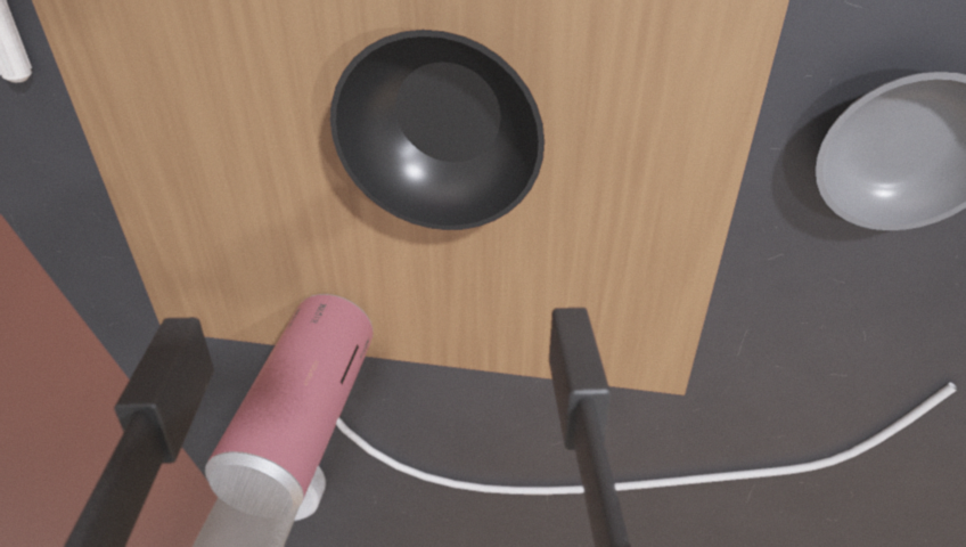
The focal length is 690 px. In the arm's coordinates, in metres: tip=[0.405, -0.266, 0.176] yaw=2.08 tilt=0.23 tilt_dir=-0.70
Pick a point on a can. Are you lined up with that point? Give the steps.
Can: at (292, 409)
Going straight down, the gripper lands at: (490, 73)
Error right in the image ~ -0.092 m
Error up in the image ~ -0.158 m
Image right, in the arm's axes = (cos(yaw), sin(yaw)) = (cos(2.08), sin(2.08)) = (-0.487, 0.873)
Image up, in the arm's axes = (-sin(yaw), cos(yaw)) = (-0.873, -0.487)
Move = error right * image right + error up * image up = -0.092 * (-0.487, 0.873) + (-0.158) * (-0.873, -0.487) = (0.183, -0.003) m
Goal = tip + move = (0.405, -0.266) + (0.183, -0.003) = (0.588, -0.269) m
Length of the move = sqrt(0.183**2 + (-0.003)**2) = 0.183 m
Lined up (within 0.02 m)? 0.183 >= 0.02, so no
